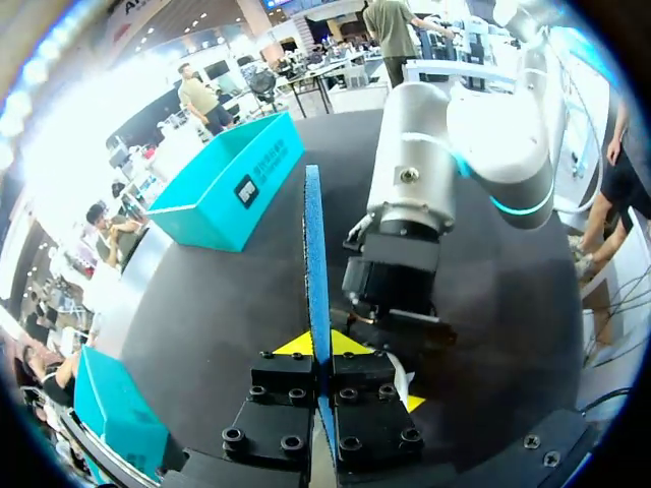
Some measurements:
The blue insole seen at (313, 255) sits ninety-three millimetres from the camera.
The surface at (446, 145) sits one hundred seventy-one millimetres from the camera.
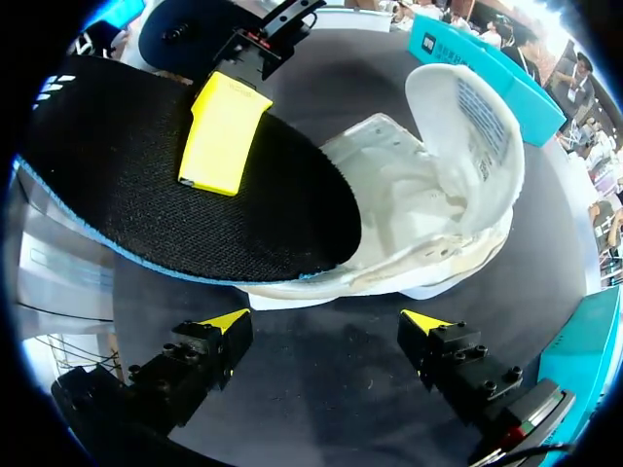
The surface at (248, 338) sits one hundred three millimetres from the camera.
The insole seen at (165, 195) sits forty-four millimetres from the camera.
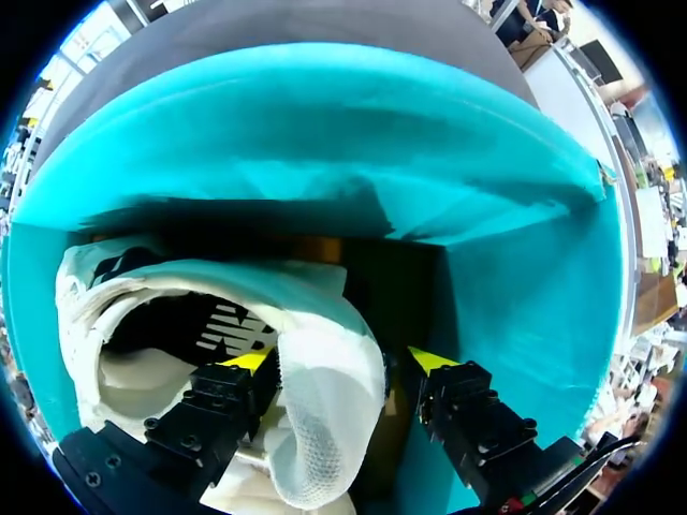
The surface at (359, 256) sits one hundred fifty-five millimetres from the camera.
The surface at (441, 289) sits one hundred forty-three millimetres from the camera.
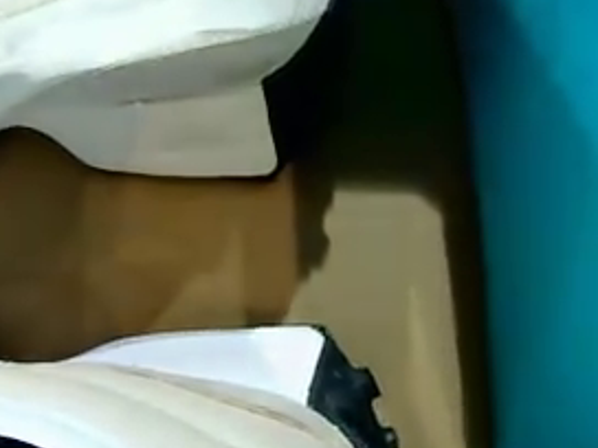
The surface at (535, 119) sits one hundred nineteen millimetres from the camera.
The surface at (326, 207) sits one hundred sixty-one millimetres from the camera.
